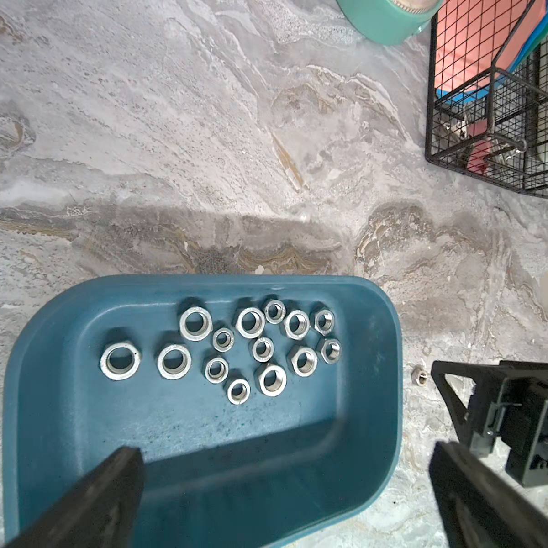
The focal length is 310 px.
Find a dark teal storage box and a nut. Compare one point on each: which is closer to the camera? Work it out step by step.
Dark teal storage box: pixel (260, 471), depth ≈ 25.1 cm
Nut: pixel (114, 371), depth ≈ 20.5 cm
Comparison: 20.5 < 25.1
Closer: nut
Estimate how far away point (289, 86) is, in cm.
27.0
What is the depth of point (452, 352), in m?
0.363
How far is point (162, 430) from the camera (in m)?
0.226
